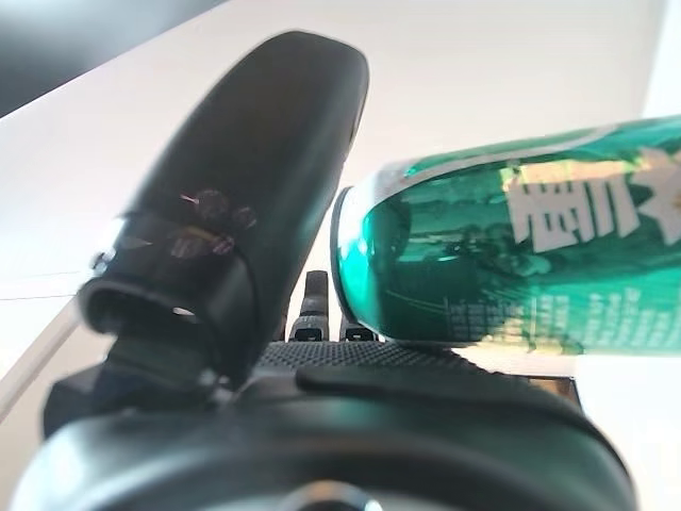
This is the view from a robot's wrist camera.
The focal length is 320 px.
The z-distance from the camera to the surface at 432,141 is 27 cm.
Comparing the surface at 632,114 and the surface at 169,353, the more distant object is the surface at 632,114.
The estimated distance from the surface at 632,114 to the surface at 432,141 is 13 cm.
